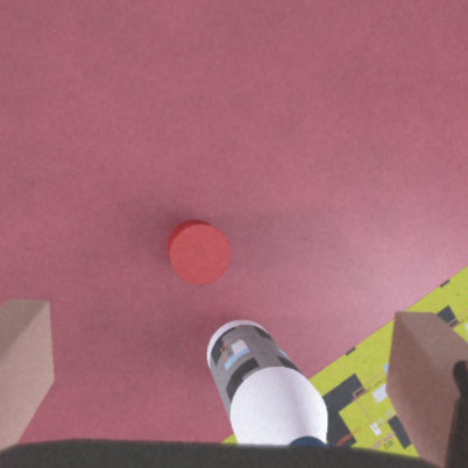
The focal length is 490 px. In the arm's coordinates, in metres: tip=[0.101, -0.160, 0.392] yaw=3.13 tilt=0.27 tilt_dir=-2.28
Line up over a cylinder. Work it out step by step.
Cylinder: at (198, 252)
Spot straight below the gripper: (162, 227)
Error right in the picture ≈ 0.026 m
Error up in the picture ≈ -0.015 m
Picture right, in the arm's axes = (cos(yaw), sin(yaw)) = (cos(3.13), sin(3.13)) = (-1.000, 0.012)
Picture up, in the arm's axes = (-sin(yaw), cos(yaw)) = (-0.012, -1.000)
Move = error right × picture right + error up × picture up = 0.026 × (-1.000, 0.012) + (-0.015) × (-0.012, -1.000) = (-0.026, 0.015) m
New position = tip + move = (0.101, -0.160) + (-0.026, 0.015) = (0.075, -0.145) m
Length of the move = √((-0.026)² + 0.015²) = 0.030 m
Lined up before the move (within 0.02 m)? 0.030 ≥ 0.02, so no
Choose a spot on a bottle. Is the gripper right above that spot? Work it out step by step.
Bottle: at (264, 389)
Spot straight below the gripper: (162, 227)
Error right in the picture ≈ 0.059 m
Error up in the picture ≈ -0.086 m
Picture right, in the arm's axes = (cos(yaw), sin(yaw)) = (cos(3.13), sin(3.13)) = (-1.000, 0.012)
Picture up, in the arm's axes = (-sin(yaw), cos(yaw)) = (-0.012, -1.000)
Move = error right × picture right + error up × picture up = 0.059 × (-1.000, 0.012) + (-0.086) × (-0.012, -1.000) = (-0.058, 0.087) m
New position = tip + move = (0.101, -0.160) + (-0.058, 0.087) = (0.043, -0.073) m
Length of the move = √((-0.058)² + 0.087²) = 0.105 m
Lined up (within 0.02 m)? 0.105 ≥ 0.02, so no
